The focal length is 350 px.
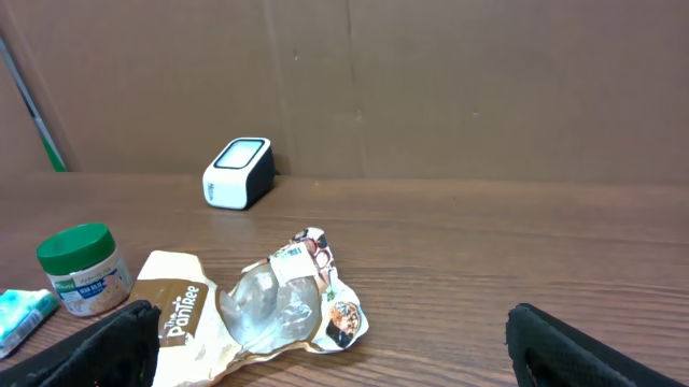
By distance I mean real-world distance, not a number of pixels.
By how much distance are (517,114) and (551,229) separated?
0.19 m

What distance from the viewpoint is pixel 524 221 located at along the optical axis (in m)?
0.46

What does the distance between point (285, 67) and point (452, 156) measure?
1.072 feet

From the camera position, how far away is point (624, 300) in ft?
1.06

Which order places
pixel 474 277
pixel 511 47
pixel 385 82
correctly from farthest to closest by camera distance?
pixel 385 82
pixel 511 47
pixel 474 277

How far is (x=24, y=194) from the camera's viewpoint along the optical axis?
769 millimetres

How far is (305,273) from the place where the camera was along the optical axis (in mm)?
335

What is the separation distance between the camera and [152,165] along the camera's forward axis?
0.83 meters

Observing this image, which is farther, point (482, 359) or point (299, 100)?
point (299, 100)

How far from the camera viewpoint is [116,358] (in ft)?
0.26

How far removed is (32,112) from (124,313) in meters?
1.14

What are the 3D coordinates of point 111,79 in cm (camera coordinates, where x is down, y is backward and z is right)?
(-24.8, -75.7, -50.4)

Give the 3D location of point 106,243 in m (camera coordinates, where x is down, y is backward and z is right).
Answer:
(0.055, -0.371, -0.252)

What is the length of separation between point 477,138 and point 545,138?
99 mm

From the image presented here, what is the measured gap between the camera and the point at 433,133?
0.58 meters

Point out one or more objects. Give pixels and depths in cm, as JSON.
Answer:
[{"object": "bag", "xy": [269, 306], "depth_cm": 32.6}, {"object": "brown cardboard wall", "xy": [432, 74], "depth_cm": 54.4}]

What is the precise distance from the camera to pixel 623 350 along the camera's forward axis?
278mm

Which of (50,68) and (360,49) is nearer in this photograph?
(360,49)
